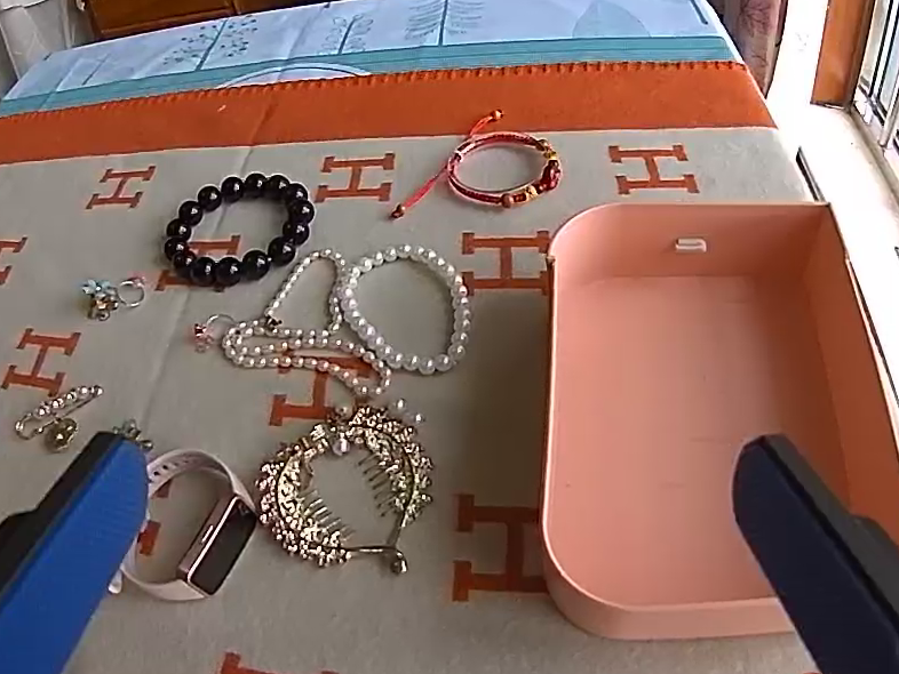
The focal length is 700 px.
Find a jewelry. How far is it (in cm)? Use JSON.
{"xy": [206, 270], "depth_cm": 36.6}
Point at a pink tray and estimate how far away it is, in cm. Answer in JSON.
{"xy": [701, 327], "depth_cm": 30.1}
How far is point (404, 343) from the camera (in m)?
0.33
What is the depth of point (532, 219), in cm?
37.3
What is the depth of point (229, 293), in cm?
36.4
